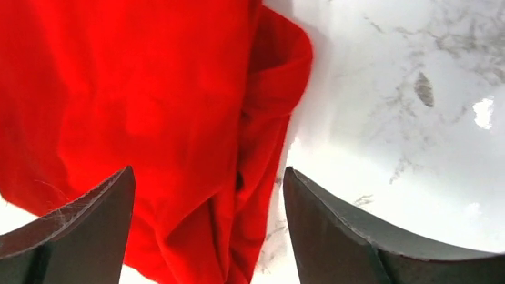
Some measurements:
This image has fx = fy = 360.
Operator: If the hand keeps moving straight where it points, how far until the fingertips are level with the red cloth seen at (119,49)?
(1) 4.4 cm
(2) 7.1 cm
Robot: (2)
Operator: Is the red cloth to the gripper's left or to its right?
(1) left
(2) right
Robot: (1)
